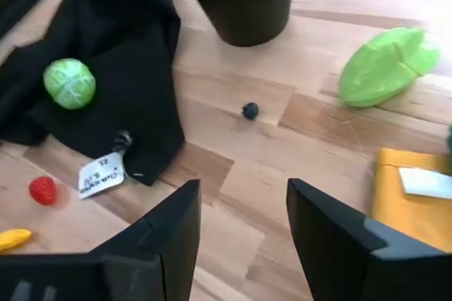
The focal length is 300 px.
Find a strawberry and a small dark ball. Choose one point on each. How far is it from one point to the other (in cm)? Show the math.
Strawberry: at (42, 186), depth ≈ 28.1 cm
Small dark ball: at (251, 107), depth ≈ 26.8 cm
Difference in the image plane ≈ 21.0 cm
Depth difference = 28.1 - 26.8 = 1.3 cm
Straight-line distance = √(difference in the image plane² + depth difference²) = √(21.0² + 1.3²) = 21.0 cm
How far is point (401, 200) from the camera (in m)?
0.194
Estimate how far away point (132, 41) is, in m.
0.355
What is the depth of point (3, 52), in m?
0.452
